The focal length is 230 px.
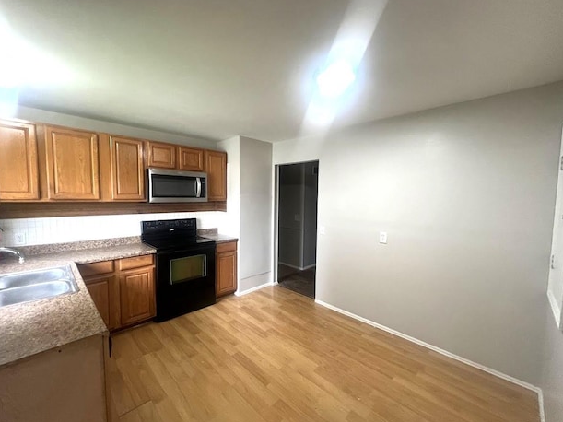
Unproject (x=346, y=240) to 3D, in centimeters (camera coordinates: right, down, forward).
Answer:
(84, 38, 292)

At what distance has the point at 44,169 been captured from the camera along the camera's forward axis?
90.3 inches

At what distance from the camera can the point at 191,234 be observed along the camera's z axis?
3500 mm

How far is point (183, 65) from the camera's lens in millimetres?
1593

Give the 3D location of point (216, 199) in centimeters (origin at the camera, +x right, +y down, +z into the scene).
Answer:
(-98, -17, 357)

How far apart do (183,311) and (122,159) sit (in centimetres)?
196

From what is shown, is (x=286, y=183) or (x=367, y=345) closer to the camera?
(x=367, y=345)

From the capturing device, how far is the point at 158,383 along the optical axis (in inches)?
72.7

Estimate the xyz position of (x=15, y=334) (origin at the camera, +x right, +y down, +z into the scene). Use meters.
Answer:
(-1.19, 0.56, 1.05)

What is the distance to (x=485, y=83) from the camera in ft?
5.58

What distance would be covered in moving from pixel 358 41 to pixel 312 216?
3.85 m

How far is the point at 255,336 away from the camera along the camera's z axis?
2.47 meters

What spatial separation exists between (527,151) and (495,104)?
1.50ft

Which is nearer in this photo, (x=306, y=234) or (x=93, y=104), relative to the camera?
(x=93, y=104)

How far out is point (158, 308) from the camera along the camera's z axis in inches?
107

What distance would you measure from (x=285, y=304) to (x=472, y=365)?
2043 mm

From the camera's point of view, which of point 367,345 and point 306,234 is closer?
point 367,345

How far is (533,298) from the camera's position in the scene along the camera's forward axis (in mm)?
1760

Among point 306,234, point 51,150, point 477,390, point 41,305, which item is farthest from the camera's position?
point 306,234

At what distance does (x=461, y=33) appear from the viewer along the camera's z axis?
1200mm

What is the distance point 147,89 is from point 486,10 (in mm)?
2254

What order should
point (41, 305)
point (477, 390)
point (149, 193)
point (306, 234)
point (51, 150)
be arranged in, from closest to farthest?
point (41, 305)
point (477, 390)
point (51, 150)
point (149, 193)
point (306, 234)

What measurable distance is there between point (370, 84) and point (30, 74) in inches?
99.7
